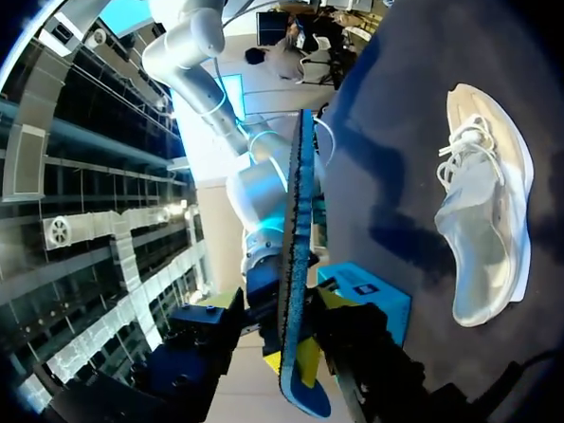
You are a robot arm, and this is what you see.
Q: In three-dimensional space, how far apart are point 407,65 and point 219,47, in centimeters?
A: approx. 39.2 centimeters
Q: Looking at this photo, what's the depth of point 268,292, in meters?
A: approx. 0.211 meters
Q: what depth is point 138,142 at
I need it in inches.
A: approx. 171.0 inches
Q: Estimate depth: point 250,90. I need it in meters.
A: approx. 1.754 meters
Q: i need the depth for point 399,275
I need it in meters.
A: approx. 0.406 meters
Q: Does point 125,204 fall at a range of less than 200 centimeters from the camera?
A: no
